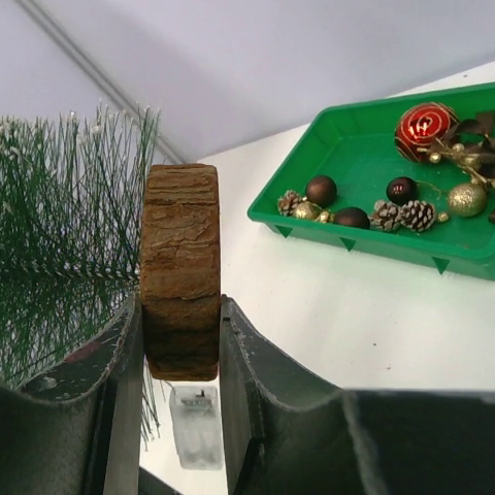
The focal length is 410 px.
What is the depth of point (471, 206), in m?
0.44
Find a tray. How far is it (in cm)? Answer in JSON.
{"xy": [345, 144], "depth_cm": 69.6}
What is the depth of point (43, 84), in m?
0.92
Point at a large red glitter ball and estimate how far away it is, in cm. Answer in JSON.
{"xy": [424, 123], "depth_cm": 50.5}
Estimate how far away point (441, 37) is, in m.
0.60
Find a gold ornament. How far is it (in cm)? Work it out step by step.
Pixel: (467, 198)
Edge pixels: (467, 183), (467, 217)
Span in the image = 217 - 183 = 34 px
Physical span: about 3.8 cm
Distance = focal length * physical span / span in the image = 410 * 3.8 / 34 = 45.8 cm
